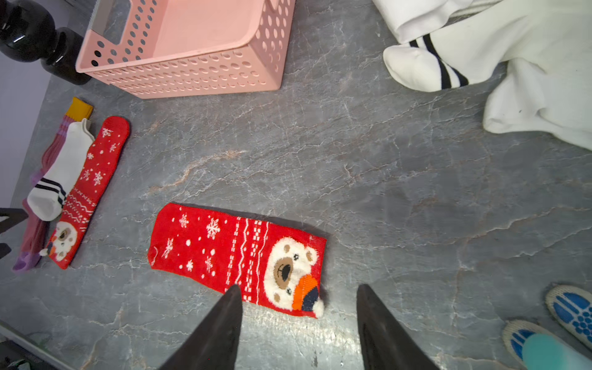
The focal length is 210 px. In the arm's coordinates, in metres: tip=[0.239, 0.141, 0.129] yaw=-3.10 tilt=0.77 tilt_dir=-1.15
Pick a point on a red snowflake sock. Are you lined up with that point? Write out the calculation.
Red snowflake sock: pixel (223, 249)
Spot straight below the gripper: (339, 264)
Error right in the image ~ -0.133 m
Error up in the image ~ 0.010 m
Image right, in the arm's axes = (cos(yaw), sin(yaw)) = (cos(-3.10), sin(-3.10)) = (-0.999, -0.042)
Image up, in the arm's axes = (-sin(yaw), cos(yaw)) = (0.042, -0.999)
Move = error right * image right + error up * image up = -0.133 * (-0.999, -0.042) + 0.010 * (0.042, -0.999) = (0.133, -0.004) m
New position = tip + move = (0.239, 0.141) + (0.133, -0.004) = (0.372, 0.137) m
Length of the move = sqrt(0.133**2 + (-0.004)**2) = 0.133 m
Lined up (within 0.02 m)? 0.133 >= 0.02, so no
